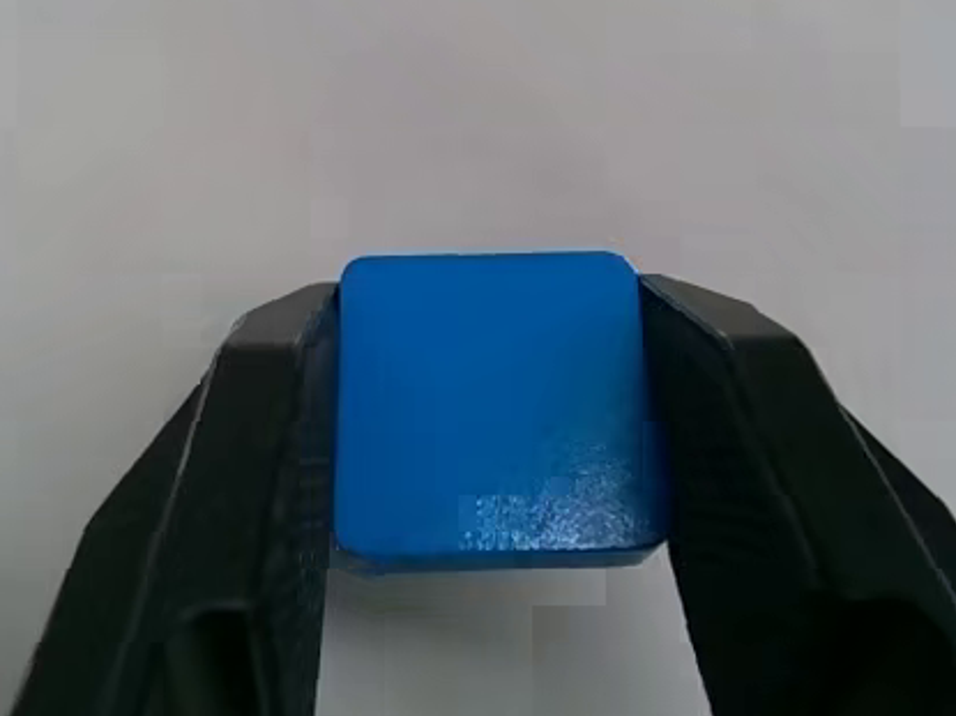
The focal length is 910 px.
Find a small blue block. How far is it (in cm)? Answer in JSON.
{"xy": [496, 433], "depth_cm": 8.7}
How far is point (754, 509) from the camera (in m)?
0.064
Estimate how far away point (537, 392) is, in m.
0.088
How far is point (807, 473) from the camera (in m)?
0.062
